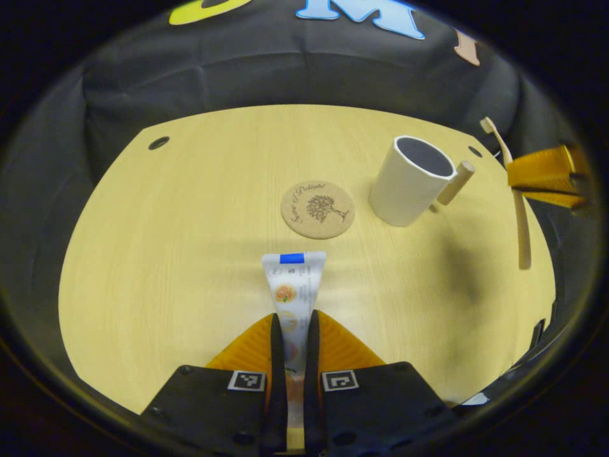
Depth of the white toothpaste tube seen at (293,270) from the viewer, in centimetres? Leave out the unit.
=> 13.2
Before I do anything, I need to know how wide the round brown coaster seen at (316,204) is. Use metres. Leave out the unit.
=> 0.100
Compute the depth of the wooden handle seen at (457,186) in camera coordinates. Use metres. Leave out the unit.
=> 0.213
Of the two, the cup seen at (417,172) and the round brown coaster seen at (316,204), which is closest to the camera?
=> cup
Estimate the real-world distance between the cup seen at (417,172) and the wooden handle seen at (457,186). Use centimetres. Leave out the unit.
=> 11.5
